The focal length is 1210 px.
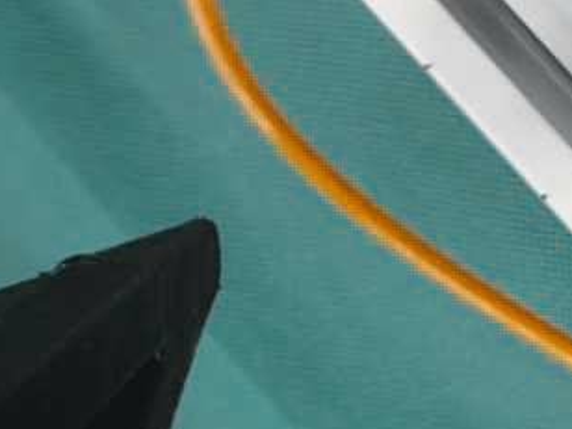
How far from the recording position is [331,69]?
24.0cm

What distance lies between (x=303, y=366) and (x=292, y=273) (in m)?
0.021

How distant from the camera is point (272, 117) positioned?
0.580 ft

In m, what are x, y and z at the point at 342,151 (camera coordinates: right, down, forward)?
(0.011, -0.013, 0.244)

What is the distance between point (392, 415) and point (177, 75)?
8.4cm

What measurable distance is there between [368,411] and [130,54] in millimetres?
90

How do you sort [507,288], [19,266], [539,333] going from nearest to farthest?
[539,333]
[507,288]
[19,266]

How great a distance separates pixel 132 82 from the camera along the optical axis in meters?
0.258

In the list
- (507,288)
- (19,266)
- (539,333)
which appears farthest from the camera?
(19,266)

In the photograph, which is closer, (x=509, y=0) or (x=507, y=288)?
(x=509, y=0)

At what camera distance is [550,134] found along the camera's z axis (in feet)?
0.650

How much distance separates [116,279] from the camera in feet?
0.384

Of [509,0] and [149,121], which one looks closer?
[509,0]

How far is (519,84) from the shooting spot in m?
0.199

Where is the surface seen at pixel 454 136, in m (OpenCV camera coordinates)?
(0.033, -0.015, 0.234)

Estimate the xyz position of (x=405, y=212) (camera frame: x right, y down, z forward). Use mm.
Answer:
(24, 0, 242)

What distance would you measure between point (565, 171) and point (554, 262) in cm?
3.8

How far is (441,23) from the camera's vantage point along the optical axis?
20.1 centimetres

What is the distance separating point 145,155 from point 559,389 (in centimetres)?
10.0

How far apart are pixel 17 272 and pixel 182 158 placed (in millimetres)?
52

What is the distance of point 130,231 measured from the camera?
0.267 m

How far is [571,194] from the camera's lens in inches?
7.82
